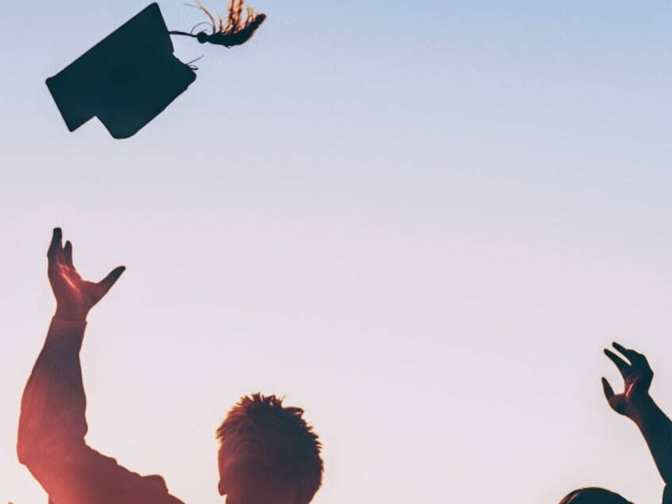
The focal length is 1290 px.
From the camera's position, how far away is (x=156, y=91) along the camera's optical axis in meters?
4.13

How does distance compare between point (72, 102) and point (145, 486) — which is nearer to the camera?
point (145, 486)

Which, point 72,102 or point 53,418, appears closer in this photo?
point 53,418

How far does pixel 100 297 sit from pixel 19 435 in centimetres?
38

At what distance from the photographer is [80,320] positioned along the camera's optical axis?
2225 mm

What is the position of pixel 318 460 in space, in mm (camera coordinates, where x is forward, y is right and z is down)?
(2418, -34, 388)

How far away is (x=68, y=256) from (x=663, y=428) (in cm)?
132

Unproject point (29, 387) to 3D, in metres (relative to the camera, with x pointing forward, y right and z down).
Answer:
(2.03, -0.49, 0.22)

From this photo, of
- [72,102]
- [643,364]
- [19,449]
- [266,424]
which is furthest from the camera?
[72,102]

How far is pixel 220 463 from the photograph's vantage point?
2.38 m

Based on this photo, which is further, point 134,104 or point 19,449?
point 134,104

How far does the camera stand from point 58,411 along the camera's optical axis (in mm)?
2002

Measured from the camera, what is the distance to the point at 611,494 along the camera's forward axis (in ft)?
7.34

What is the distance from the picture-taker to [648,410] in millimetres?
2887

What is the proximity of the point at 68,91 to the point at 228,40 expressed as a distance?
816 millimetres

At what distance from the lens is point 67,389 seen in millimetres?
2037

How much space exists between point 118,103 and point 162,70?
0.18 meters

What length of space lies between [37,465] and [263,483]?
485mm

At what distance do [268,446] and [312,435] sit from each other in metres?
0.13

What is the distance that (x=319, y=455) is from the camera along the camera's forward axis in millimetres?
2428

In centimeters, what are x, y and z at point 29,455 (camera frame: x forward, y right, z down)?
(198, -48, 32)

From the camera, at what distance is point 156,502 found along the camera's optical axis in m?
2.01

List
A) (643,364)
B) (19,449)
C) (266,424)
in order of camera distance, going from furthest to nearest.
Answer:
1. (643,364)
2. (266,424)
3. (19,449)
